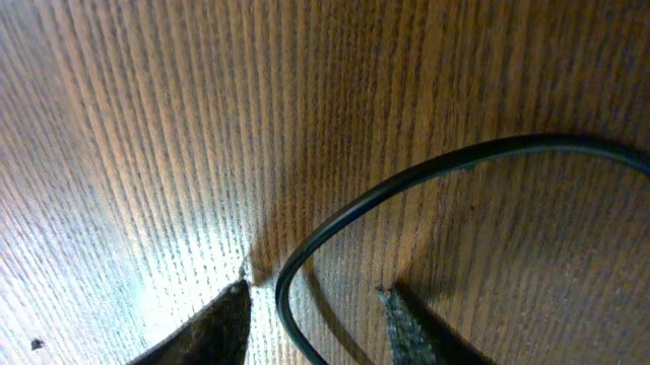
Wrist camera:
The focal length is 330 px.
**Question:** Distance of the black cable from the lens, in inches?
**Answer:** about 3.0 inches

